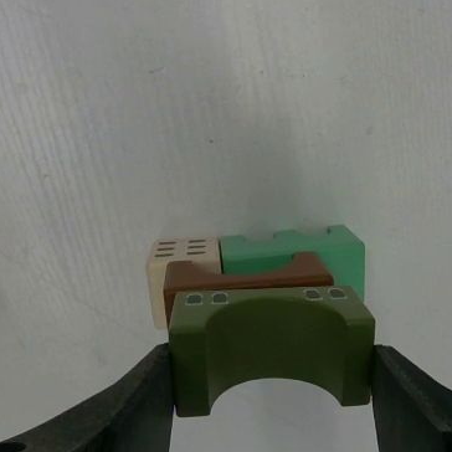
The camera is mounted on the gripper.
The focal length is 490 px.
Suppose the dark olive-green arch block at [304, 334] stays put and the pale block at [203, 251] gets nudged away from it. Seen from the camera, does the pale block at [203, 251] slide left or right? left
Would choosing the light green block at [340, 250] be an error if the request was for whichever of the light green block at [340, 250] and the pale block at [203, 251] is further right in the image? no
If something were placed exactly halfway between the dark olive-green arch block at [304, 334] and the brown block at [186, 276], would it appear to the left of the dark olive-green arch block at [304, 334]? yes
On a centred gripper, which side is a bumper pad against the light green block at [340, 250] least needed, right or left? left
